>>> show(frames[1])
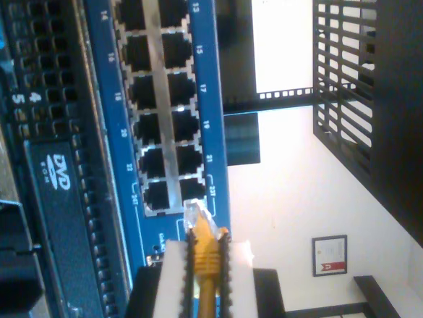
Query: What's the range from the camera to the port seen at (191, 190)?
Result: ~17.9 cm
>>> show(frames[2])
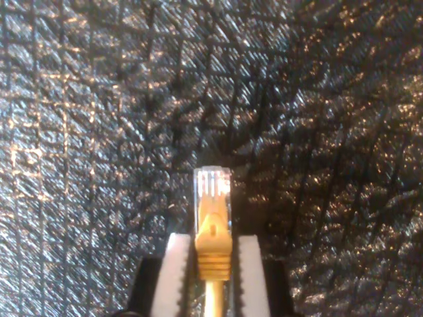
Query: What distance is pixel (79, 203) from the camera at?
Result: ~14.2 cm
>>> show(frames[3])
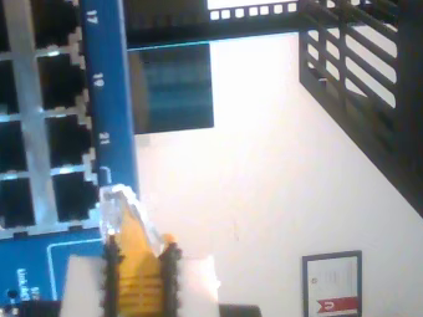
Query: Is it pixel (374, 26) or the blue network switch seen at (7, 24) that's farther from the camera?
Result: Pixel (374, 26)
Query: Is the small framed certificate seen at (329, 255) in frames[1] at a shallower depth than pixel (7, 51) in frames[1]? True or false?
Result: False
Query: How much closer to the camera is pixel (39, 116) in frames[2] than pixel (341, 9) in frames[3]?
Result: 37.3 cm
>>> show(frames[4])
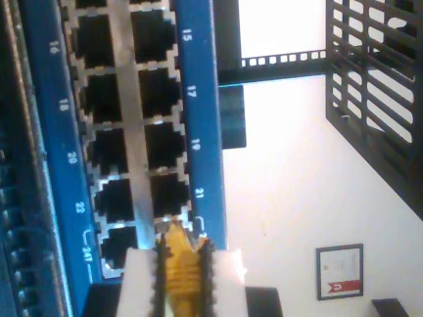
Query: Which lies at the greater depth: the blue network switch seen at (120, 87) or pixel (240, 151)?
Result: Pixel (240, 151)
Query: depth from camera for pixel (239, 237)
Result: ~334.4 cm
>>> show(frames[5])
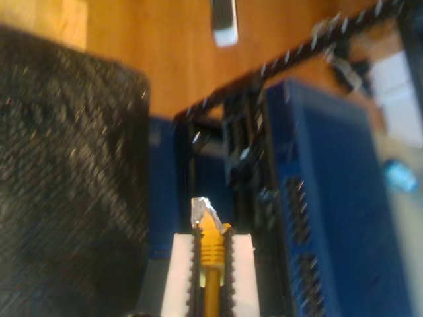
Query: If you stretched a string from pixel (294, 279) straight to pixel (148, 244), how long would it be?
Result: ~24.2 cm
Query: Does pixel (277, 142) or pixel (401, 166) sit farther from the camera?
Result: Pixel (401, 166)
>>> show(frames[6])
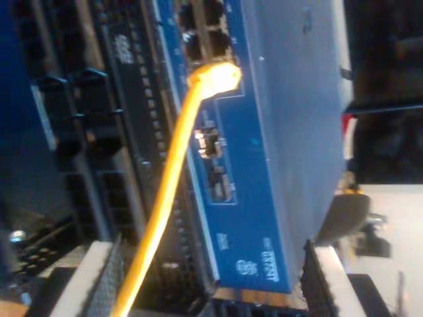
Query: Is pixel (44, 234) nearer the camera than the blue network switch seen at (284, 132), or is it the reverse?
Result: The blue network switch seen at (284, 132)
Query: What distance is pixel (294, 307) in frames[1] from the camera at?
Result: ~388.9 cm
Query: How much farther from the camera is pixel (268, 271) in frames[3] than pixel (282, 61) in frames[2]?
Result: 364.9 cm
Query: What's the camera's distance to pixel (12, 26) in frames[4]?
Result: ~12.7 cm
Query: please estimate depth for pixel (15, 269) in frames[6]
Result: ~32.2 cm
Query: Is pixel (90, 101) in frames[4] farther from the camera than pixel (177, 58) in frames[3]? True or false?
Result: False
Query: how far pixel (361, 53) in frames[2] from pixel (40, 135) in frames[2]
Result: ~10.3 cm
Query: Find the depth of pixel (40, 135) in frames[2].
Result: ~13.3 cm
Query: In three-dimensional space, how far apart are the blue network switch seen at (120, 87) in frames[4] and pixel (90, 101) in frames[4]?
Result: ~0.9 cm
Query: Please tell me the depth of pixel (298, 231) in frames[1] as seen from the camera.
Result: ~360.2 cm
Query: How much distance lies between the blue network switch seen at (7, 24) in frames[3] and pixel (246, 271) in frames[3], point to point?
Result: ~357.0 cm
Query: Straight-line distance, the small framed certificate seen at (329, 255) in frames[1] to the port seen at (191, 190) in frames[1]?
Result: ~387.9 cm
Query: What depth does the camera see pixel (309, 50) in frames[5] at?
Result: ~53.5 cm
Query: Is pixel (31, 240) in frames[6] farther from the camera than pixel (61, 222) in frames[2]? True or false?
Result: True
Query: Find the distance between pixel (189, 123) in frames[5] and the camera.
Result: ~72.1 cm
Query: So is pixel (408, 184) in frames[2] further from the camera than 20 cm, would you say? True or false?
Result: False
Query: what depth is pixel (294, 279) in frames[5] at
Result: ~50.1 cm
